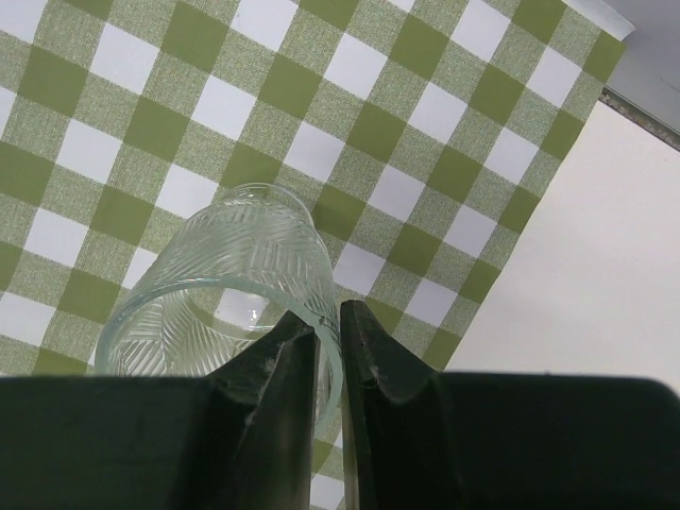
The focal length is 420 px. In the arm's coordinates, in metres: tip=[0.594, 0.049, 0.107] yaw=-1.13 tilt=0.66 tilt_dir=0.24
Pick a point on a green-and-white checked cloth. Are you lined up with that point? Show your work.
Green-and-white checked cloth: at (421, 121)
Going straight down, the gripper lands at: (309, 251)
Gap right in the image ≈ 0.061 m
Gap up in the image ≈ 0.070 m
Image right, in the arm's axes = (cos(yaw), sin(yaw)) = (cos(-1.13), sin(-1.13)) = (0.427, -0.904)
Image up, in the arm's axes = (-sin(yaw), cos(yaw)) = (0.904, 0.427)
Move = gap right × image right + gap up × image up = 0.061 × (0.427, -0.904) + 0.070 × (0.904, 0.427) = (0.089, -0.025) m
New position = tip + move = (0.594, 0.049) + (0.089, -0.025) = (0.683, 0.024) m
Distance to move = √(0.089² + (-0.025)²) = 0.092 m
Lined up (within 0.02 m)? 0.092 ≥ 0.02, so no
